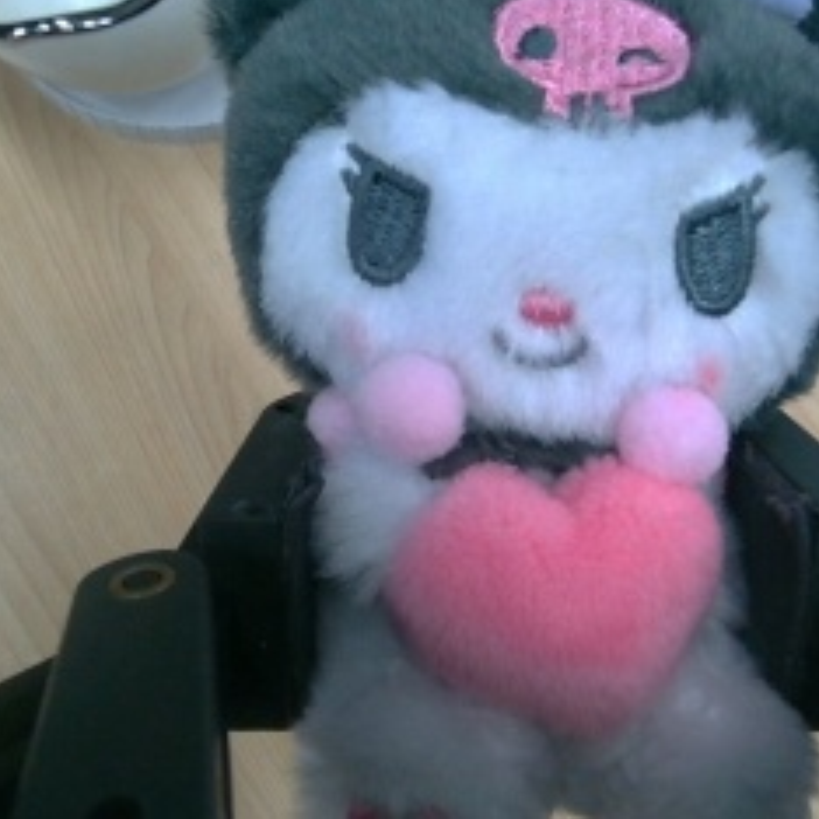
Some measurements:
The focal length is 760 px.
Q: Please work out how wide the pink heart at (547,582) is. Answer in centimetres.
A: 2.9
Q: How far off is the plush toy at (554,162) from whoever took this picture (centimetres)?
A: 7.1
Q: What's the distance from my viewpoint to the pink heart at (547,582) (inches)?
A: 2.8
